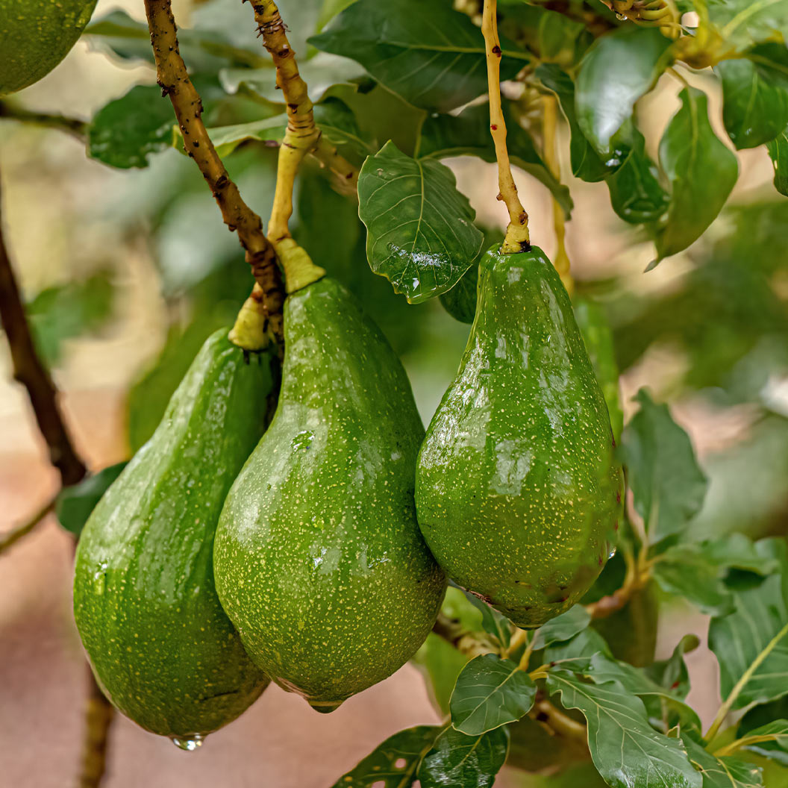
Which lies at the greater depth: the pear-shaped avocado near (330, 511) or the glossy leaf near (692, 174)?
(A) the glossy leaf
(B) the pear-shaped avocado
(A) the glossy leaf
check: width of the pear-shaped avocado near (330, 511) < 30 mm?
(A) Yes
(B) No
(B) No
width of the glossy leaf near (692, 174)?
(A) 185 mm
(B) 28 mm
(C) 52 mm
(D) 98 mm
(B) 28 mm
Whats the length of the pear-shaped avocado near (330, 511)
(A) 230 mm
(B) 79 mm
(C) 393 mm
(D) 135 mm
(D) 135 mm
